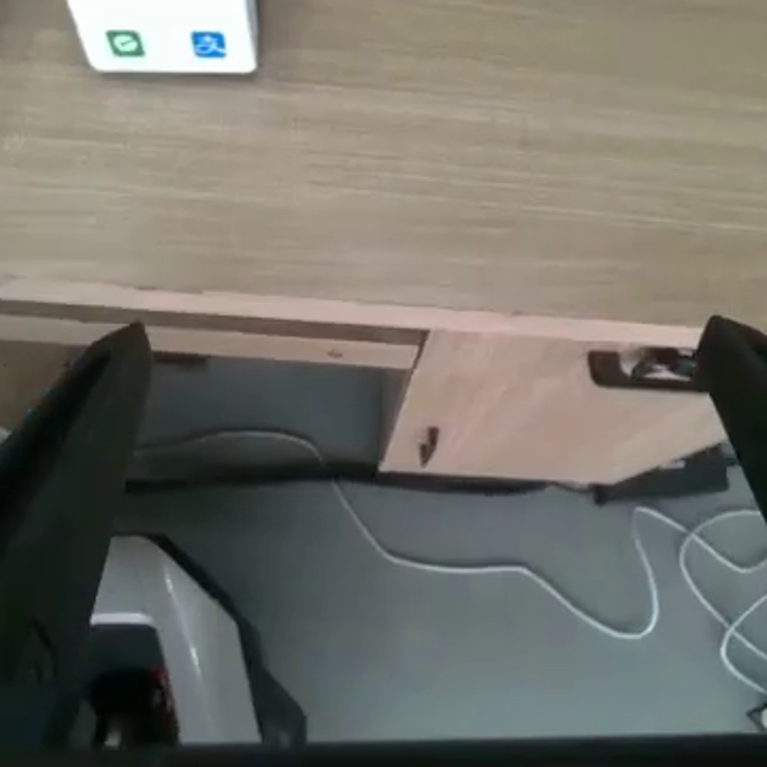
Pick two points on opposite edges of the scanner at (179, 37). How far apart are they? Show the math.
True size ≈ 9.6 cm
Edges: (79, 37), (256, 37)
Size in the image = 256 - 79 = 177 px
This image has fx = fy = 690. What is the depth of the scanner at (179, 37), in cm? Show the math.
Distance = focal length × true size / size in the image = 690 × 9.6 / 177 = 37.4 cm
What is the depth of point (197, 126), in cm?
39.1
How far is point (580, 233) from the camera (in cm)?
38.6
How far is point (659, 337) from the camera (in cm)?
39.4
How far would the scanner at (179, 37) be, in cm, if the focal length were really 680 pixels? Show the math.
Distance = focal length × true size / size in the image = 680 × 9.6 / 177 = 36.9 cm
